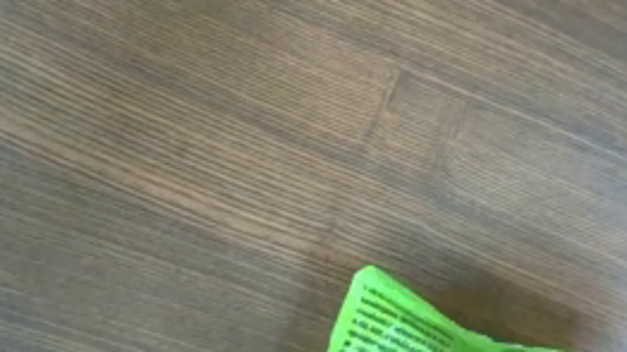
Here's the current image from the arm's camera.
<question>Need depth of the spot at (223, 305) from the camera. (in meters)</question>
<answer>0.343</answer>
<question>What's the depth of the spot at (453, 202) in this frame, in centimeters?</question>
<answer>36.9</answer>
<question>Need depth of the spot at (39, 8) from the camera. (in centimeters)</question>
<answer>30.6</answer>
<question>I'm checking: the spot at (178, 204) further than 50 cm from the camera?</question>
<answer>Nope</answer>
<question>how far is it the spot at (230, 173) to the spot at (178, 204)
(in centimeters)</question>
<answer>2.6</answer>
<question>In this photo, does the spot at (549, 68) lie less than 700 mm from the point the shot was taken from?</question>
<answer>Yep</answer>
